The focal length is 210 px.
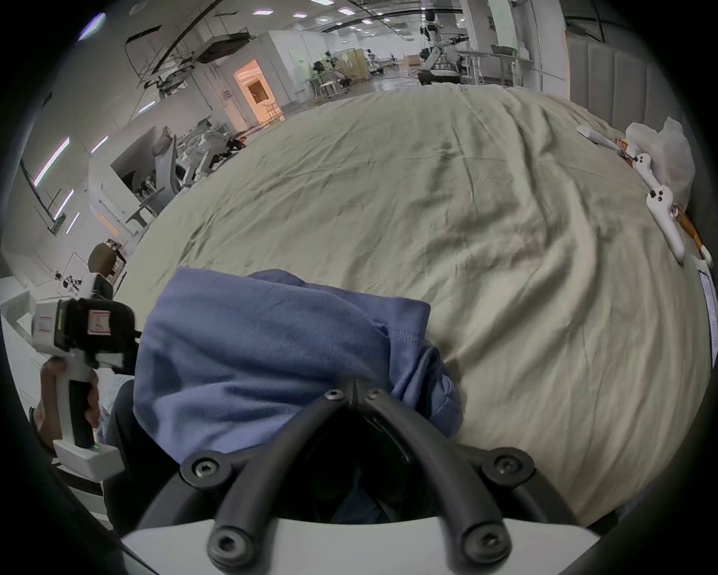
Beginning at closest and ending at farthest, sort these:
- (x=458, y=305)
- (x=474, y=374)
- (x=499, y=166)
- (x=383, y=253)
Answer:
(x=474, y=374) → (x=458, y=305) → (x=383, y=253) → (x=499, y=166)

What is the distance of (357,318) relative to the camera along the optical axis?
0.121m

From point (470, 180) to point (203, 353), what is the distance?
27.8 cm

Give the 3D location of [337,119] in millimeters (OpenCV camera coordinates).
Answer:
(-57, -442, 442)

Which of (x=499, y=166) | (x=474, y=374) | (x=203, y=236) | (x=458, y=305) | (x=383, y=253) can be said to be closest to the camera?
(x=474, y=374)

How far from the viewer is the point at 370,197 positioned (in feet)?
0.672

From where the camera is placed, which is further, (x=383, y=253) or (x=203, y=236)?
(x=203, y=236)

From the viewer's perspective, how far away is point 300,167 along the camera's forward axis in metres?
0.304

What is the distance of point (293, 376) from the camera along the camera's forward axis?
0.366 feet

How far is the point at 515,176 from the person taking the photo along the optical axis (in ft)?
0.555

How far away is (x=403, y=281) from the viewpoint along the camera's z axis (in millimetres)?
144

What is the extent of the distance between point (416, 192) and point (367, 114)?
384 mm

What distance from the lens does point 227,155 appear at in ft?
2.323

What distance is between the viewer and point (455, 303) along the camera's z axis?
0.411ft

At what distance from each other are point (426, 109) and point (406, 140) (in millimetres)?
200

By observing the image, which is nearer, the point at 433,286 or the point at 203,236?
the point at 433,286

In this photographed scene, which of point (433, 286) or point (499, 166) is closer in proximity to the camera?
point (433, 286)

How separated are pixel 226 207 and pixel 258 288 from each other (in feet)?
0.977

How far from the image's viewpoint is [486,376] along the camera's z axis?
97mm

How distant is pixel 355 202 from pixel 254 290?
134 mm

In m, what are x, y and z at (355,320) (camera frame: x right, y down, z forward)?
(-0.002, 0.019, 0.120)

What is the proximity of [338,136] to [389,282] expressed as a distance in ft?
1.172

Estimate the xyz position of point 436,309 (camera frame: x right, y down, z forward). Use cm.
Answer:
(4.8, 1.4, 12.7)
